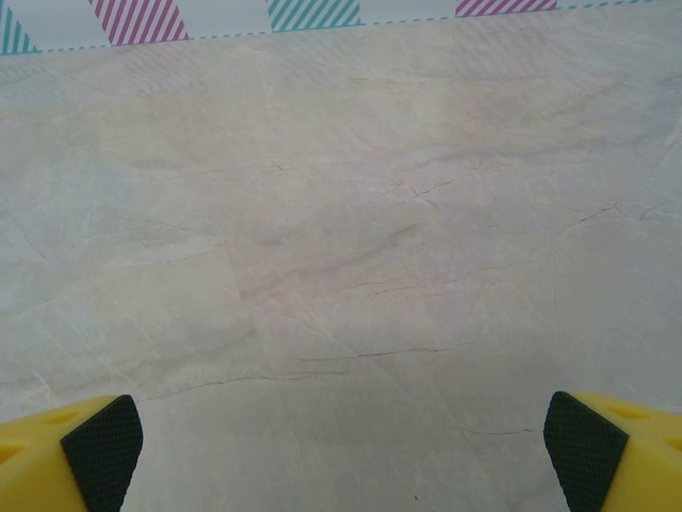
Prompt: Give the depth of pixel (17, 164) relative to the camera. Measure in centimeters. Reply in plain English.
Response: About 29.8 centimeters.

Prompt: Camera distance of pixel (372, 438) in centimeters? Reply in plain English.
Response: Roughly 15.6 centimeters from the viewpoint.

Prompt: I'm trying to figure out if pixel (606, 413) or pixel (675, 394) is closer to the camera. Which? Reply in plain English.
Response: Pixel (606, 413), it seems.

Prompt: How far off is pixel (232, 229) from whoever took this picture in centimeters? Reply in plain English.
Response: Somewhere near 23.3 centimeters.

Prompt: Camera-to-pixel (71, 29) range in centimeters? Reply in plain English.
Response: 42.3 centimeters or so.

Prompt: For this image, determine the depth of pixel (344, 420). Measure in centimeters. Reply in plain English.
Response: 16.1 centimeters or so.

